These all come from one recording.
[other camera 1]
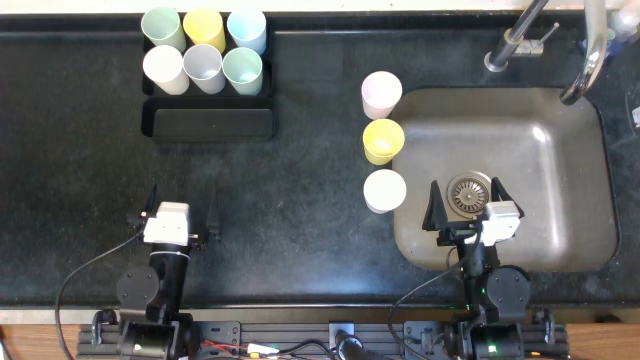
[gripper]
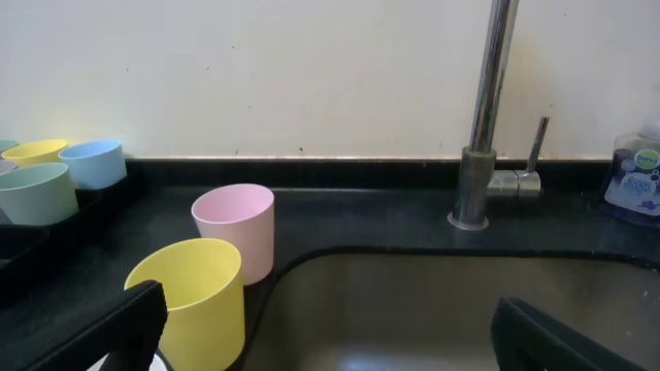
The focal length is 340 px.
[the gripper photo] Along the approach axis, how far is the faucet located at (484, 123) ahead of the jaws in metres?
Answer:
0.259 meters
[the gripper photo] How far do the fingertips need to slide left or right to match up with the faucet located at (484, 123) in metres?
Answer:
right by 0.137 meters
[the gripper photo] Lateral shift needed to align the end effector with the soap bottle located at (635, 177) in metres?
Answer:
right by 0.301 meters
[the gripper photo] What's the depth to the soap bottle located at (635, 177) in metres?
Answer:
0.347 meters
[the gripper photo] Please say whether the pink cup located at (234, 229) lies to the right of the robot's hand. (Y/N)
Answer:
N
